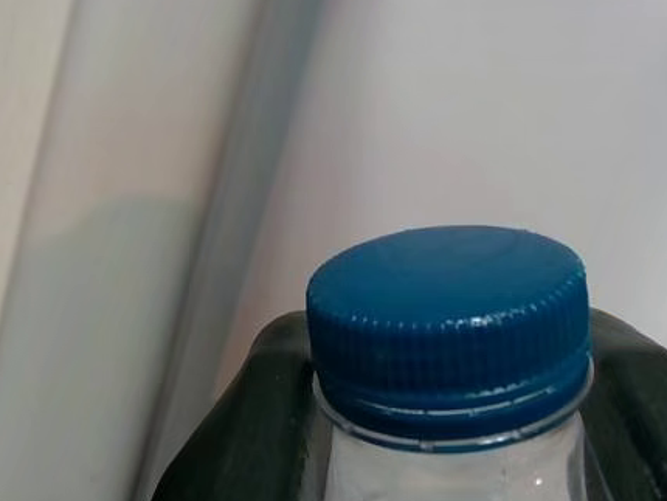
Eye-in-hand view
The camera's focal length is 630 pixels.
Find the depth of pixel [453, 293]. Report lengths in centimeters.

6.1

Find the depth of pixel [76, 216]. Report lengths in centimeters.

6.7

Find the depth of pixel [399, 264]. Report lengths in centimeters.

7.1

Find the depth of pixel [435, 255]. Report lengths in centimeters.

7.2

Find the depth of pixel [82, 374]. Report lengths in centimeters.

6.8

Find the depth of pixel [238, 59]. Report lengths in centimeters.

7.0

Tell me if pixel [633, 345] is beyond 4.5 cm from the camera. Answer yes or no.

yes

